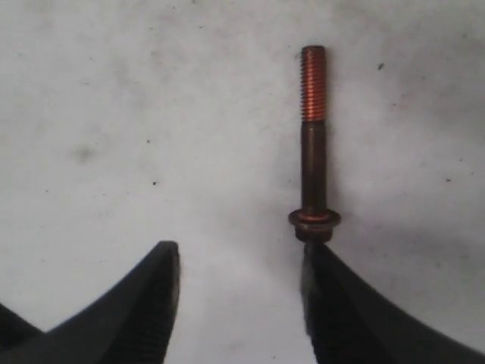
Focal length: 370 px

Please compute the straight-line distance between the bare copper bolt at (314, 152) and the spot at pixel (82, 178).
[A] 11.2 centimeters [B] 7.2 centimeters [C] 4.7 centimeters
A
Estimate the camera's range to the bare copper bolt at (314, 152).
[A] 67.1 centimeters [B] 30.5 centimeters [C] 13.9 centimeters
C
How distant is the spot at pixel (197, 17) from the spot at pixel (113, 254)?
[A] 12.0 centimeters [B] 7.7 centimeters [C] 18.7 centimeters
A
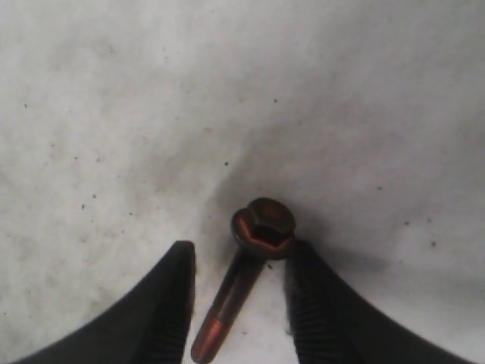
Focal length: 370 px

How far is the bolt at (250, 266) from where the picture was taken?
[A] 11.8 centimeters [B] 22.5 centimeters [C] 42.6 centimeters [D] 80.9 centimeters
A
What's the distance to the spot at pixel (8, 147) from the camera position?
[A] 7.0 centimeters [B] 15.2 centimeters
B
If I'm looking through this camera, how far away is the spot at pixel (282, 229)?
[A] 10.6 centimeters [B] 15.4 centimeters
A
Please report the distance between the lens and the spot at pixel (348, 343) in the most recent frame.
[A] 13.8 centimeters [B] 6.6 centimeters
B
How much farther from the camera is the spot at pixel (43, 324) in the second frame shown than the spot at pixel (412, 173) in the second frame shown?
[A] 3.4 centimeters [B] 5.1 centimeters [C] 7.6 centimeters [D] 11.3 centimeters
C
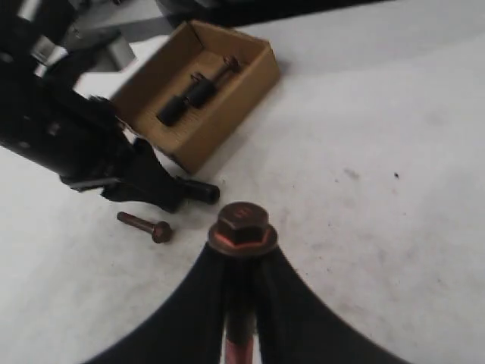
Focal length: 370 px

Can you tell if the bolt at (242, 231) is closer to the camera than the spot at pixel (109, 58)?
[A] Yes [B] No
A
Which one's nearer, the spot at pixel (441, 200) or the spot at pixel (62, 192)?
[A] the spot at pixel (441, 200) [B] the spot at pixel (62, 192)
A
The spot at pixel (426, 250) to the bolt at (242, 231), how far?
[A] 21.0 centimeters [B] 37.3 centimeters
A
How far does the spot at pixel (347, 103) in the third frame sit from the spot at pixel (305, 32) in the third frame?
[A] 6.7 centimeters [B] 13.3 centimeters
B
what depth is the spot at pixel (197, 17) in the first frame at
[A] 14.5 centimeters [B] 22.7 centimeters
A
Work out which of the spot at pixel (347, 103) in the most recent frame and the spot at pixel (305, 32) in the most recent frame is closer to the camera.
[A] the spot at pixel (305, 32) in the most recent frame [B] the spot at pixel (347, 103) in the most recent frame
B
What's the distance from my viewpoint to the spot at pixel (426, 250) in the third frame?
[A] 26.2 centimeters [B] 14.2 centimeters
A
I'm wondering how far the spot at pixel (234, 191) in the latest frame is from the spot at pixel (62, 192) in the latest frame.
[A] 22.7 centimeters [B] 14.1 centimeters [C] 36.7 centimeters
A
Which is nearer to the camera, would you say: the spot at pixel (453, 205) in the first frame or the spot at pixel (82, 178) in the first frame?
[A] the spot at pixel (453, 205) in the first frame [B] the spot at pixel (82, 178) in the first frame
A
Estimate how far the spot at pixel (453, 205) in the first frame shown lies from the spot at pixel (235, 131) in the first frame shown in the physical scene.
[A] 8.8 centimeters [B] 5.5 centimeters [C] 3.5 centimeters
A
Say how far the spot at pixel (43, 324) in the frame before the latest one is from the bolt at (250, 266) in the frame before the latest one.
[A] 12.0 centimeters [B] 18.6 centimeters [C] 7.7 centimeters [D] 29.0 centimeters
A
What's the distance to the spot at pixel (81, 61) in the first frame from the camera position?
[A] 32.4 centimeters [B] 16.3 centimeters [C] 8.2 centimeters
B
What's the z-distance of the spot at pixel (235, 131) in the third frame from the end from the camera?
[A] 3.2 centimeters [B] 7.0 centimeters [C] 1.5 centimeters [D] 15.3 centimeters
D
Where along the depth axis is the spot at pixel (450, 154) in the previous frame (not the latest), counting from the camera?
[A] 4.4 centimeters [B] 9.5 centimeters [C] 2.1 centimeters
B
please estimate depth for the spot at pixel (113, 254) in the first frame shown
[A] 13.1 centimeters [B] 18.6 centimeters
B
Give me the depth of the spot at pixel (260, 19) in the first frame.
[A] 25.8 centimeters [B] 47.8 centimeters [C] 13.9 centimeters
C
